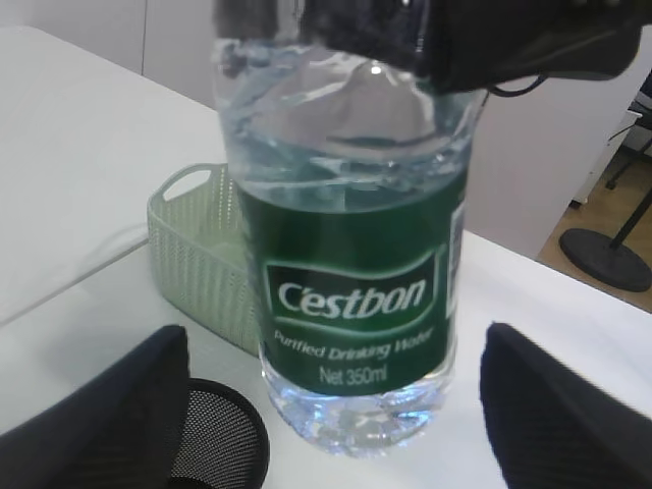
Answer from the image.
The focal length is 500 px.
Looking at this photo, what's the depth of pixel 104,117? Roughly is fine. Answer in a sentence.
The depth is 74 cm.

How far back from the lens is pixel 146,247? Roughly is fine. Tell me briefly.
Approximately 53 cm.

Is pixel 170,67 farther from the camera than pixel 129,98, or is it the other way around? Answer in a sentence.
Pixel 170,67, it's more distant.

